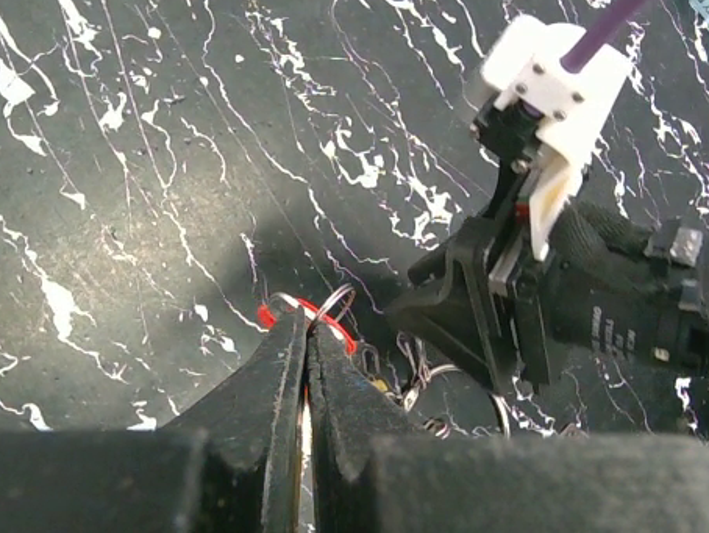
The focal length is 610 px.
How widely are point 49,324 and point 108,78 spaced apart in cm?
12.9

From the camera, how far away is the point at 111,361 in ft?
0.943

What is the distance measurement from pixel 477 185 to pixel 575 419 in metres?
0.172

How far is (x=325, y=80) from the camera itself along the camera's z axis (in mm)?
372

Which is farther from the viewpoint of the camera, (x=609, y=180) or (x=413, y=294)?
(x=609, y=180)

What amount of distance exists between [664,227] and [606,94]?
0.207 ft

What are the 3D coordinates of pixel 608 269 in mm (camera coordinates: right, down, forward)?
(97, 1, 241)

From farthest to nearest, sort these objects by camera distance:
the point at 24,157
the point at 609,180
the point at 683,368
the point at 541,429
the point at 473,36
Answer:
the point at 609,180 > the point at 473,36 > the point at 541,429 > the point at 24,157 > the point at 683,368

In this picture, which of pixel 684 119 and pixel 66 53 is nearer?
pixel 66 53

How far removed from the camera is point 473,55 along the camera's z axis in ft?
1.428

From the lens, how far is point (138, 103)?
31.3 centimetres

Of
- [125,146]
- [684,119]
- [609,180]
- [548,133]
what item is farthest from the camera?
[684,119]

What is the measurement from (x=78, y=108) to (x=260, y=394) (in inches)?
10.19

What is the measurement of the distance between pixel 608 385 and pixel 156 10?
385mm

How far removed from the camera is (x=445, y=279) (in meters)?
0.259

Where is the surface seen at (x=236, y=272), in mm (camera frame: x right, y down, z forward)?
(-63, 3, 325)

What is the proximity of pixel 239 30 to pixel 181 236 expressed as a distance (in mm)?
129

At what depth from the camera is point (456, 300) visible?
11.01 inches

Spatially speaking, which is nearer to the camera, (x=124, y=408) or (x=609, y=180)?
(x=124, y=408)

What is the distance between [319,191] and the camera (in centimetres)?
35.7

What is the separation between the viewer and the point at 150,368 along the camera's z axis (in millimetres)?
296

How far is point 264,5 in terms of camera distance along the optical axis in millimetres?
359

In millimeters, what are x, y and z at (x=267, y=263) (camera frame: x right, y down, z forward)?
(-48, -2, 335)
